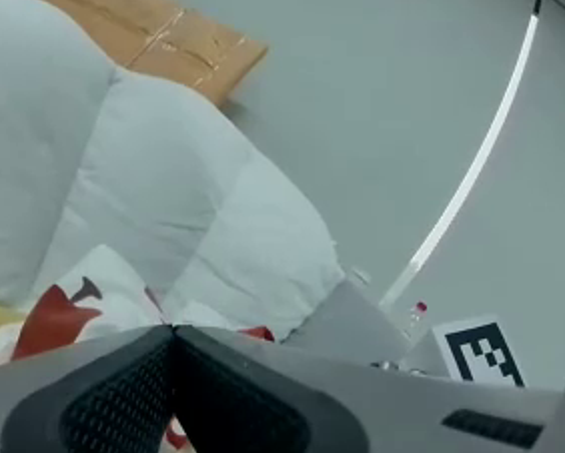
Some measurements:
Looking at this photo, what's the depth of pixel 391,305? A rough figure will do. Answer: 124 centimetres
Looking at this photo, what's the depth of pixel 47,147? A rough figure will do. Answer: 23 centimetres
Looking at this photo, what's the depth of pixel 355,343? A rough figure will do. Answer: 44 centimetres
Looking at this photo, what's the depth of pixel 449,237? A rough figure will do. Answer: 127 centimetres
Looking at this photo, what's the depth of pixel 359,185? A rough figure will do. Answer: 128 centimetres
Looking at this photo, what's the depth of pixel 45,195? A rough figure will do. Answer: 23 centimetres
